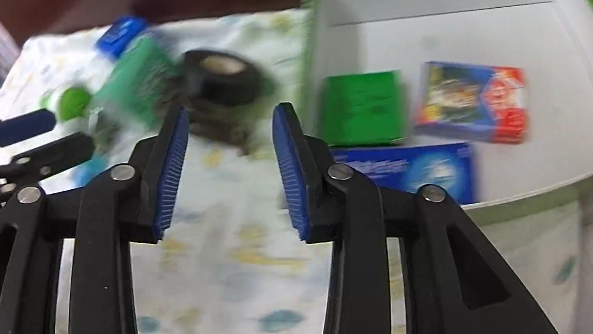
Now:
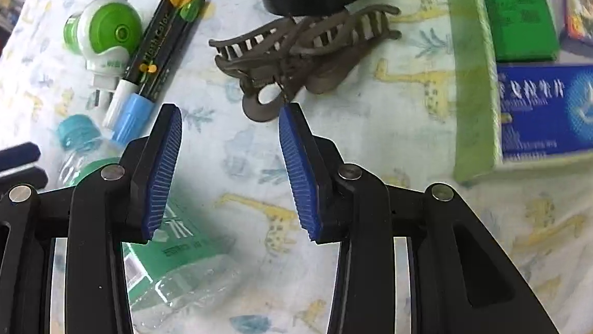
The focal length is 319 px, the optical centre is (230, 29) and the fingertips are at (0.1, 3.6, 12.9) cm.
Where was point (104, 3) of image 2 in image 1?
[73, 84]
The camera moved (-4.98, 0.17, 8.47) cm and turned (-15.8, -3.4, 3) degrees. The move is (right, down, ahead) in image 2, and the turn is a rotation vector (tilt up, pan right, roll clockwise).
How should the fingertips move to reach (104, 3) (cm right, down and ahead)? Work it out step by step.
In image 1: (73, 84)
Lens distortion: too large to triangulate
Depth by eye ≈ 23.8 cm
Right of the camera ≈ -10.0 cm
Down from the camera ≈ -2.1 cm
From the fingertips = (right, down, depth) - fingertips = (-10.0, -2.1, 23.8) - (0.1, 3.6, 12.9) = (-10.1, -5.7, 10.9) cm
Between the fingers? no
